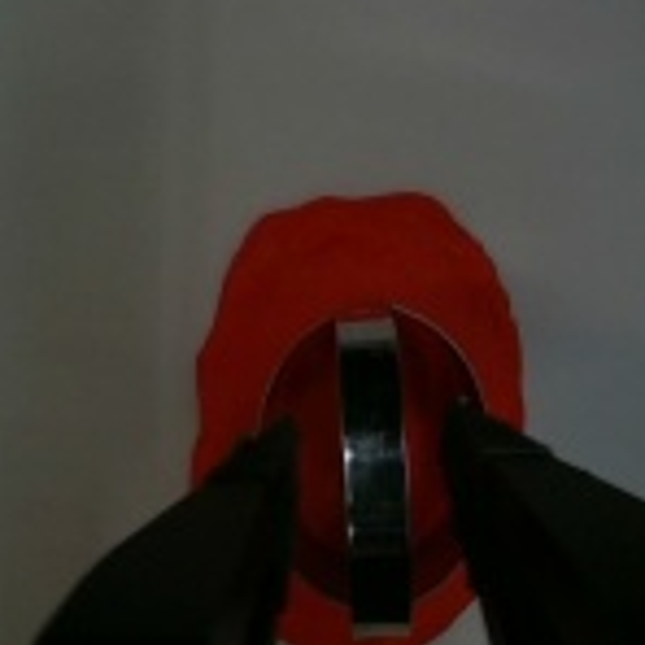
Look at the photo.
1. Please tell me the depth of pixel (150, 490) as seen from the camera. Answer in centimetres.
Pixel (150, 490) sits about 20.1cm away.
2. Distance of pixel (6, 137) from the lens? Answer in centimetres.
Maybe 20.2cm.
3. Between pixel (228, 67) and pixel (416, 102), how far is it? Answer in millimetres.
It comes to 55mm.
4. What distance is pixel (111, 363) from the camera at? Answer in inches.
I'd say 7.9in.
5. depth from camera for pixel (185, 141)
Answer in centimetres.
Looks like 20.1cm.
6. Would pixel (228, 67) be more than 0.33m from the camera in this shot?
no
